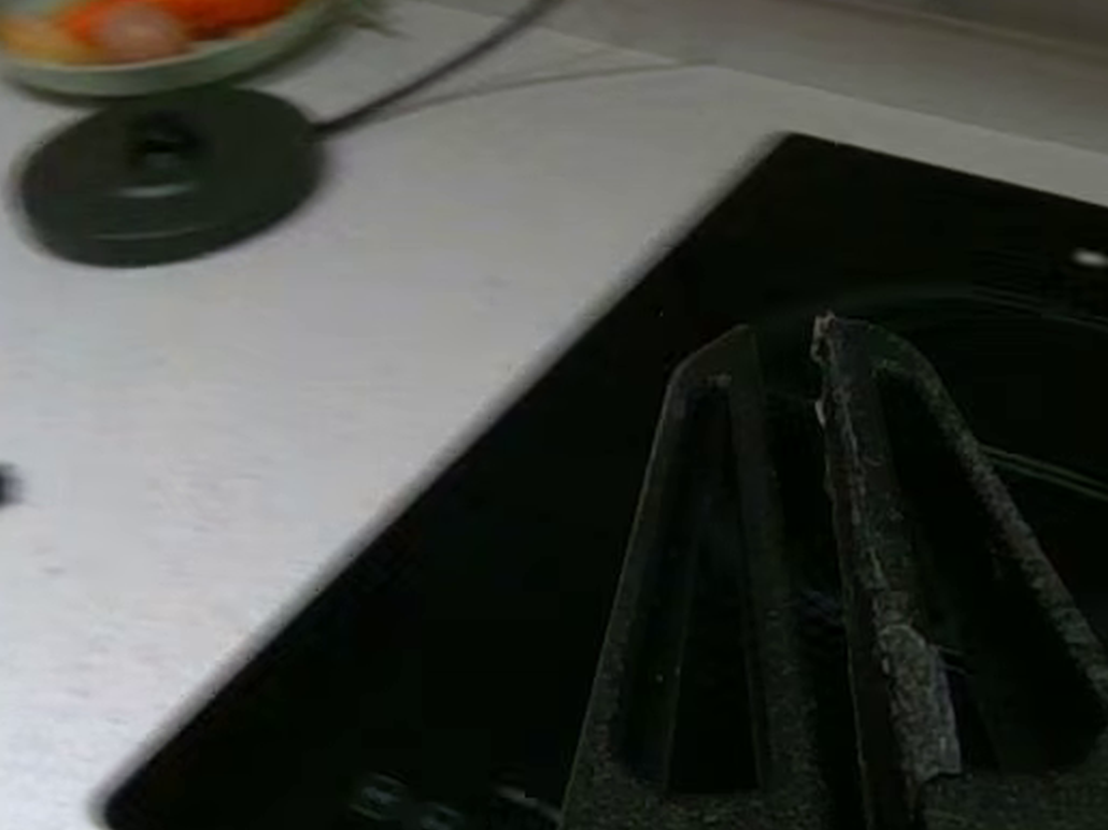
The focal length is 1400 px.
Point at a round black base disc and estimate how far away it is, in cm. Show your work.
Position in the image: (186, 168)
Edges: (21, 207), (316, 148)
Apparent size = √((316 - 21)² + (207 - 148)²) = 301 px
Real size ≈ 12.8 cm
Distance = focal length · real size / apparent size = 1400 · 12.8 / 301 = 59.5 cm
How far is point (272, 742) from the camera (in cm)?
39.1
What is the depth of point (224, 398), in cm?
51.4
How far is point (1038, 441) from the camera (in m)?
0.483
